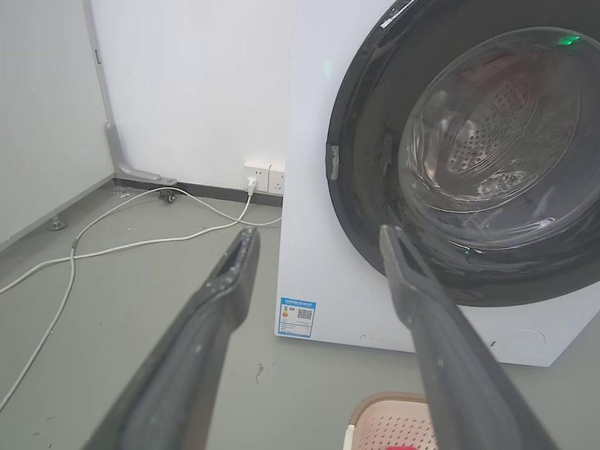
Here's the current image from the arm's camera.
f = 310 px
For this image, determine the depth of the spot at (509,274). (Unit: millimetres) Answer: 465
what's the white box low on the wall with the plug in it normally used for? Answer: supplying power to electrical devices
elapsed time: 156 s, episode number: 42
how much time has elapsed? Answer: 156 seconds have elapsed.
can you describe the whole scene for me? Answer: an open gripper points toward a big white front-loading appliance with a dark round door, standing on a plain grey floor. a pale pink basket with holes sits at the bottom of the view, partly cut off. on the left, white cables run across the floor near a wall outlet and a light-coloured panel.
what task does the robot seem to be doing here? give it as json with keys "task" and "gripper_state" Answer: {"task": "probably loading or unloading laundry at a washing machine", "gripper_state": "open and empty"}
Calculate the distance from the spot at (313,29) to the laundry basket located at (389,419). (Unit: millimetres) Answer: 557
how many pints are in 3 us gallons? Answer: there are 24 us pints in 3 us gallons.
